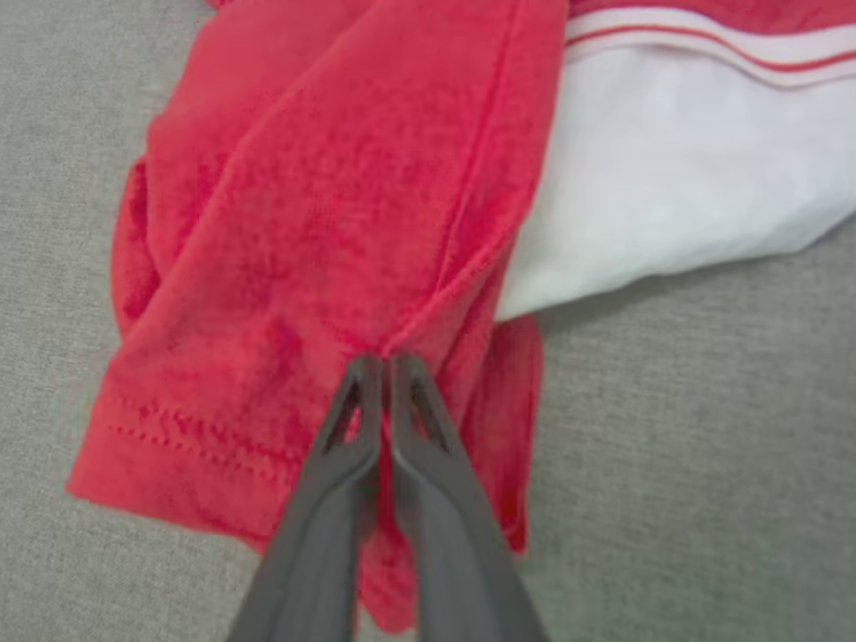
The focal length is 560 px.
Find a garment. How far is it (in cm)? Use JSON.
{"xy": [339, 184], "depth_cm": 11.8}
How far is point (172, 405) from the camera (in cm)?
12.4
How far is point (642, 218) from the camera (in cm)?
12.2
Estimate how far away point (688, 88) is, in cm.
12.9
